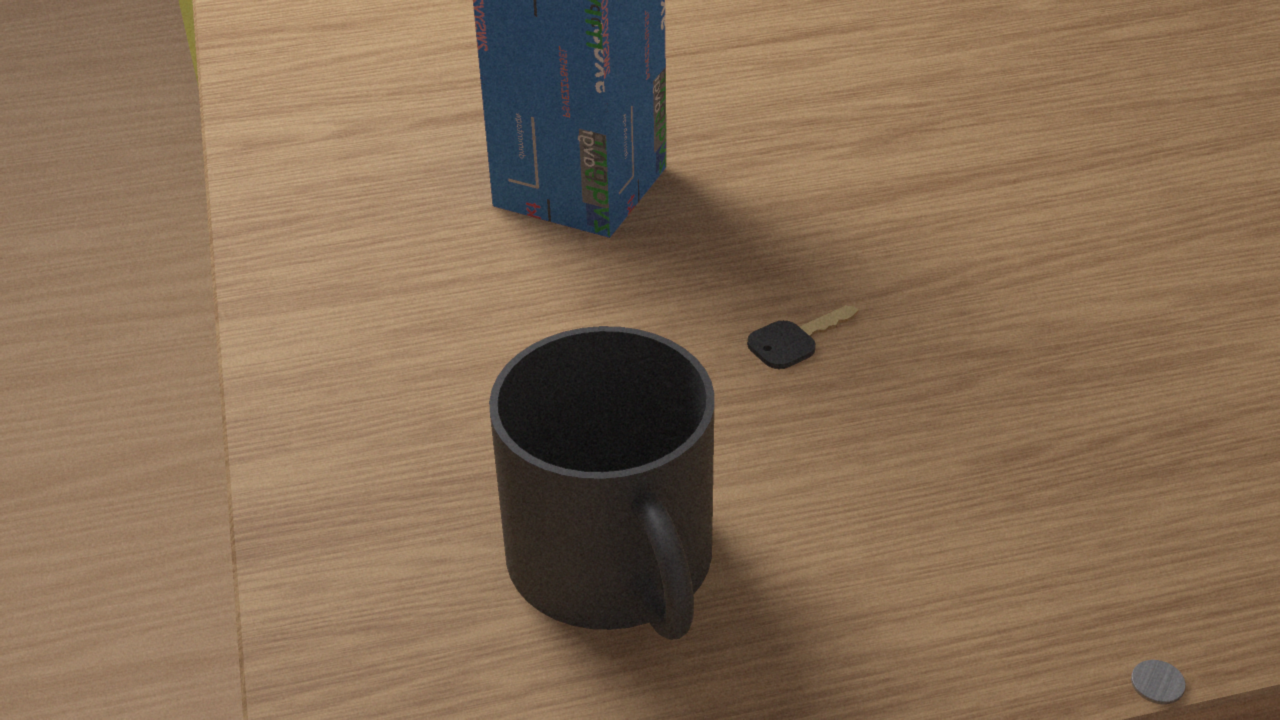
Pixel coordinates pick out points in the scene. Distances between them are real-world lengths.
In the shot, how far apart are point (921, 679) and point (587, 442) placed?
0.528 ft

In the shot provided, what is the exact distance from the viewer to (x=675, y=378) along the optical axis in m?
0.610

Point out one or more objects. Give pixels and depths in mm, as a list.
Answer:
- coin (1158, 681): 578 mm
- mug (613, 516): 563 mm

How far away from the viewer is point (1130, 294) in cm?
74.7

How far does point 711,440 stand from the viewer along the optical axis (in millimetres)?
581

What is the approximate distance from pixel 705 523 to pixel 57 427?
148.4cm

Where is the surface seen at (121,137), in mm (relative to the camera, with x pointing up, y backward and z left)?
(328, -2373, 764)

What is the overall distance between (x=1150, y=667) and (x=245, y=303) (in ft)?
1.410

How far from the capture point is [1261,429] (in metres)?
0.678

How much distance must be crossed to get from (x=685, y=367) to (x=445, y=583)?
0.126 m

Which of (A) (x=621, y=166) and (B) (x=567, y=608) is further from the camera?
(A) (x=621, y=166)

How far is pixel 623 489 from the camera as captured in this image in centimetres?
55.5

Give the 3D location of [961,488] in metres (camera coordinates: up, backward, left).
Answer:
(-0.052, -0.655, -0.131)

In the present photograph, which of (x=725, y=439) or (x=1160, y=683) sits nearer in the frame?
(x=1160, y=683)

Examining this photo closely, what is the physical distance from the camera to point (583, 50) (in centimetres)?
72.3

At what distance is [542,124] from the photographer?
2.494 ft

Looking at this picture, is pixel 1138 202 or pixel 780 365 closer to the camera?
pixel 780 365

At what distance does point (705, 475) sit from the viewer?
0.583 metres
